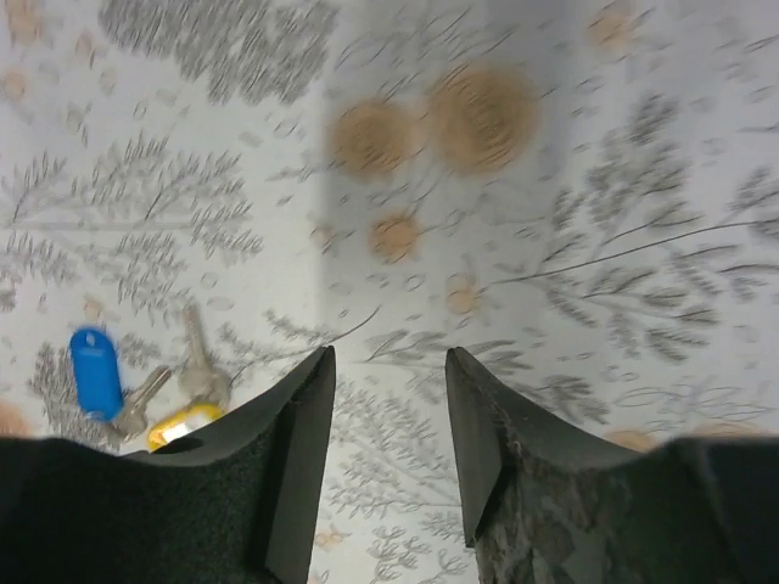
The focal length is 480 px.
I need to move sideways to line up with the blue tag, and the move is 14 cm left.
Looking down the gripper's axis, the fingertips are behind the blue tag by 4 cm.
